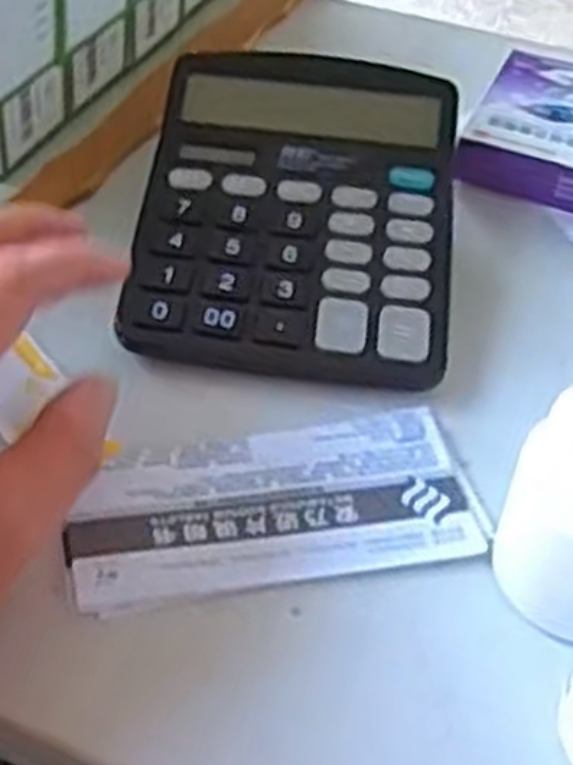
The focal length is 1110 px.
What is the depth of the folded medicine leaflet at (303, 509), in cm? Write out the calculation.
Edges: (61, 542), (467, 479)
True size ≈ 12.9 cm
Size in pixels = √((467 - 61)² + (542 - 479)²) = 411 px
Distance from the camera = focal length × true size / size in pixels = 1110 × 12.9 / 411 = 34.8 cm
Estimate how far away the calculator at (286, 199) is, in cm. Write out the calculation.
Edges: (135, 224), (452, 224)
True size ≈ 12.4 cm
Size in pixels = 452 - 135 = 317 px
Distance from the camera = focal length × true size / size in pixels = 1110 × 12.4 / 317 = 43.4 cm
